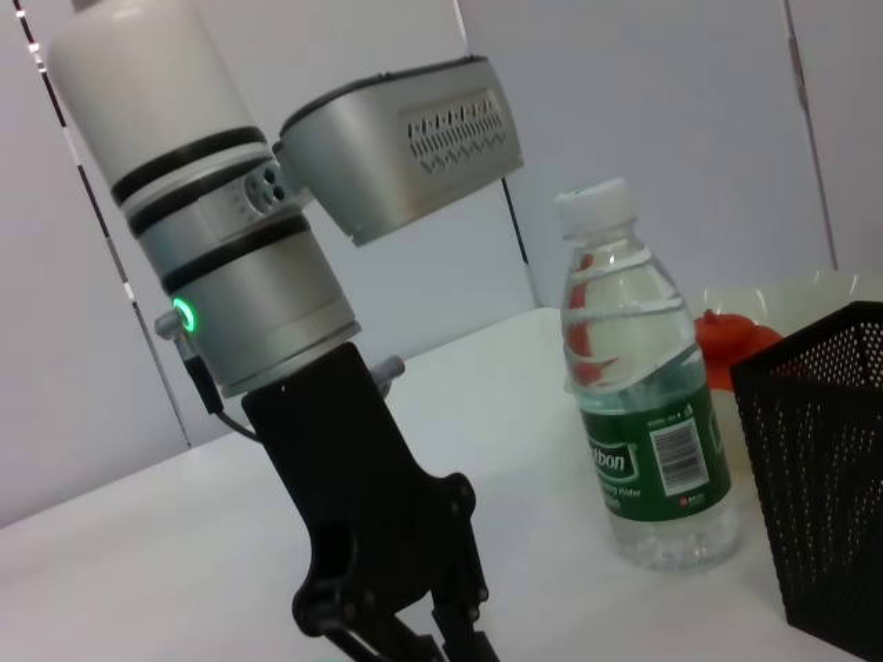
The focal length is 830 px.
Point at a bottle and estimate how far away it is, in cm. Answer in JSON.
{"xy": [646, 414], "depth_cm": 36.4}
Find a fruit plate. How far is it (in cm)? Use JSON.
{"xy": [802, 294], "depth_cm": 56.7}
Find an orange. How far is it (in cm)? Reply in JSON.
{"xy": [727, 335], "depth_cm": 48.3}
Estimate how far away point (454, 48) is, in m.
0.88
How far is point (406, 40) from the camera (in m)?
0.86
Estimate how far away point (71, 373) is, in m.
0.79
